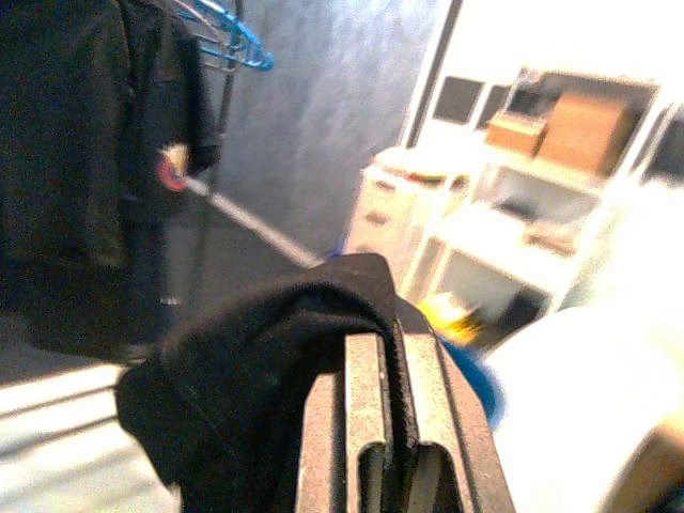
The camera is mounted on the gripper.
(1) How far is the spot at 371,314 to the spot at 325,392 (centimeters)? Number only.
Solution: 2.3
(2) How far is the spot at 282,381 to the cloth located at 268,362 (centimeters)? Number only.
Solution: 0.5
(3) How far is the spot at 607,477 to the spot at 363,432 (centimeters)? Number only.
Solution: 61.4
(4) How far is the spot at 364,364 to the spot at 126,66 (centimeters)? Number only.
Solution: 67.2
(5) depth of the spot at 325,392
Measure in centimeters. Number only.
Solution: 7.3
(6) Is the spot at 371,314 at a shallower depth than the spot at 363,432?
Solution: No.
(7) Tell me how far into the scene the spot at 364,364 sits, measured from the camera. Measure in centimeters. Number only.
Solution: 7.5
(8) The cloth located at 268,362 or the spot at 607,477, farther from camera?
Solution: spot at 607,477
